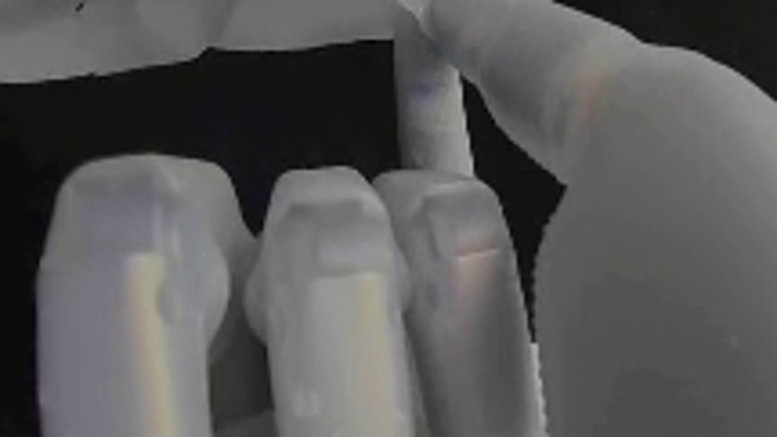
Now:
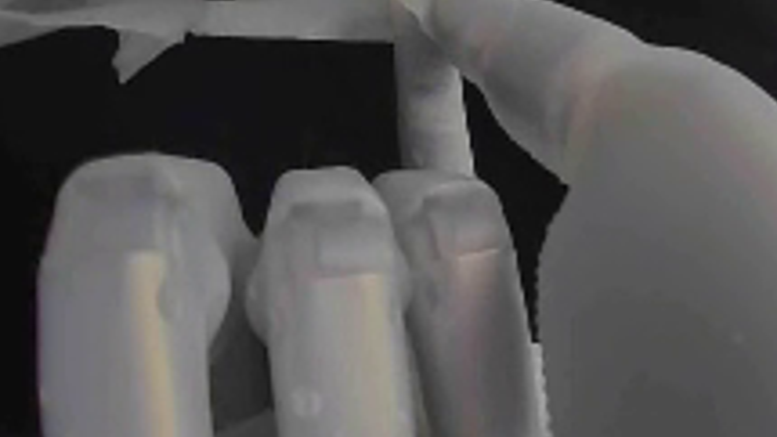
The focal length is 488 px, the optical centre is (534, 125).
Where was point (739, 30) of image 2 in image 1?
[751, 7]
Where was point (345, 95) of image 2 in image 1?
[355, 69]
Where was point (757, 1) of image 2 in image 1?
out of view
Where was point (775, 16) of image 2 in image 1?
out of view
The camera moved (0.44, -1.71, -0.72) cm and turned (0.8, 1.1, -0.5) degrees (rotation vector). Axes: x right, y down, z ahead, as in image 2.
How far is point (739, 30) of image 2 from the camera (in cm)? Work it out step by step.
Match in image 1: (751, 7)
Lens distortion: too large to triangulate
Depth by eye: about 87.8 cm
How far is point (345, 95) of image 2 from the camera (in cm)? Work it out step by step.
Match in image 1: (355, 69)
Lens distortion: too large to triangulate
Depth by eye: about 52.4 cm
